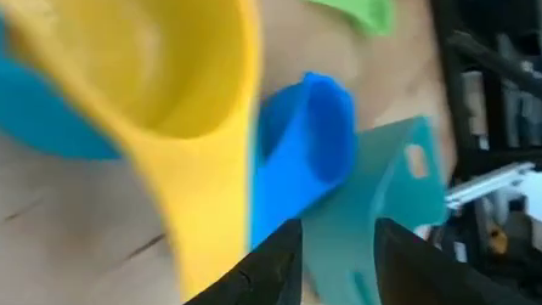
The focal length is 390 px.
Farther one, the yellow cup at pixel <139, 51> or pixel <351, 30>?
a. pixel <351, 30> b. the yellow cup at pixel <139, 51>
a
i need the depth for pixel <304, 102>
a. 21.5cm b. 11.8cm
a
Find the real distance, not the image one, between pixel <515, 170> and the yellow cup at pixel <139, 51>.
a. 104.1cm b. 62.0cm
b
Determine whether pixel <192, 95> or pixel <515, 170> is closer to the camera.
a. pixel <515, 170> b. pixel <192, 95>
b
